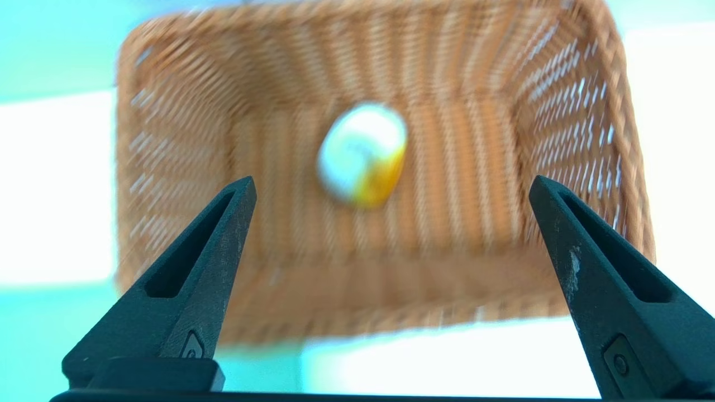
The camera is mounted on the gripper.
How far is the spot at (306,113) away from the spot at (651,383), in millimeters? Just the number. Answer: 264
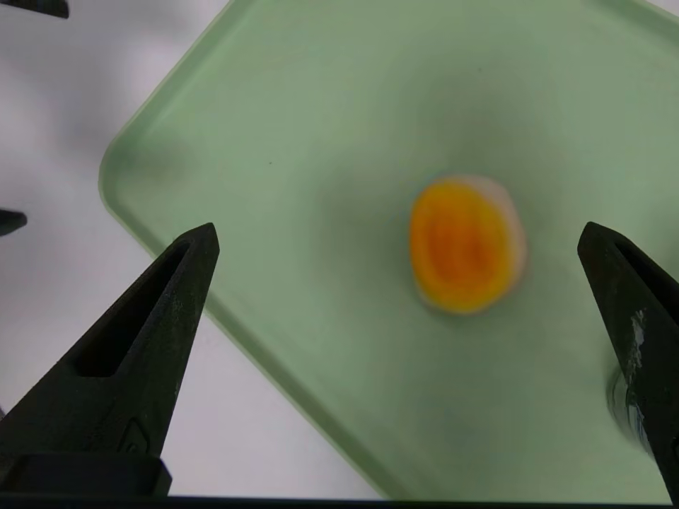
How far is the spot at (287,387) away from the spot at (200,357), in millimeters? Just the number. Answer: 58
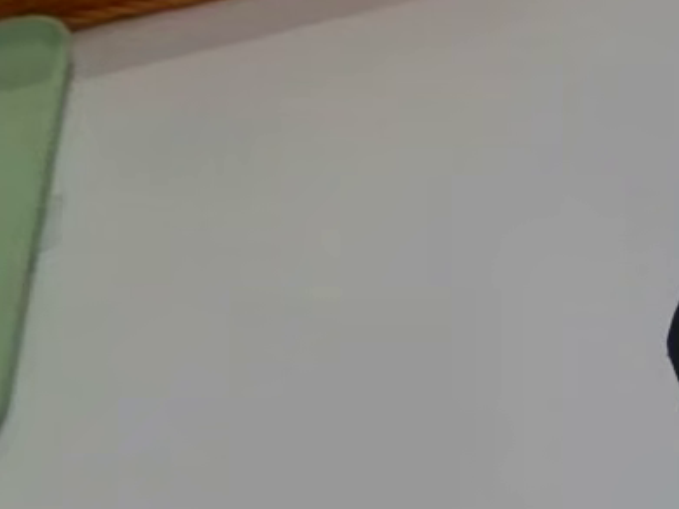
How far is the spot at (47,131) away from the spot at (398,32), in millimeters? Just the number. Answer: 132
